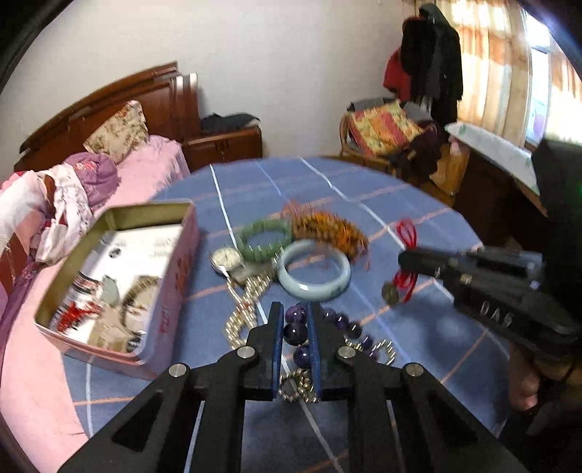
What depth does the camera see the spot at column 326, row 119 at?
about 1776 mm

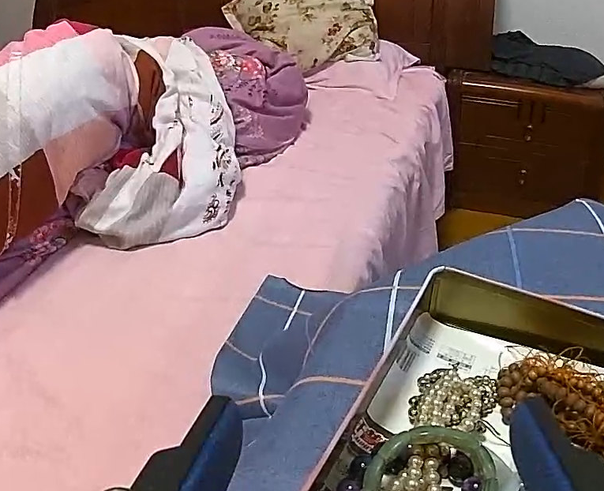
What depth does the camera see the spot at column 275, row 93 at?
about 961 mm

